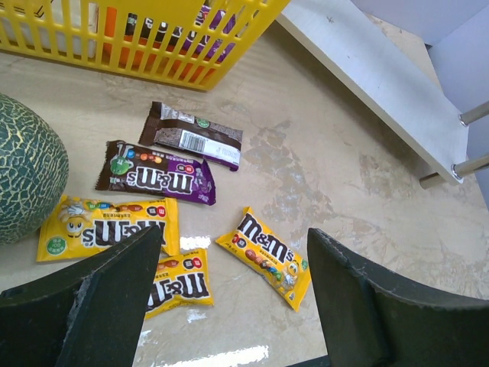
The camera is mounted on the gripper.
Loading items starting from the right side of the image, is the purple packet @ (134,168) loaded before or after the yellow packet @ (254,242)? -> after
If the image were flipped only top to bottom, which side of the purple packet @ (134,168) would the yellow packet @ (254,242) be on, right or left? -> right
